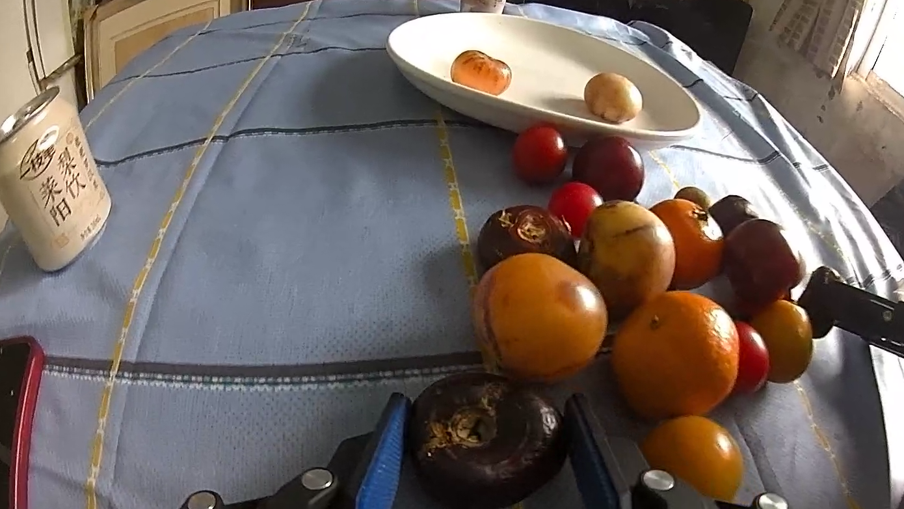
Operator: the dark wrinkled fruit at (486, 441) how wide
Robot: 1.7 in or so.
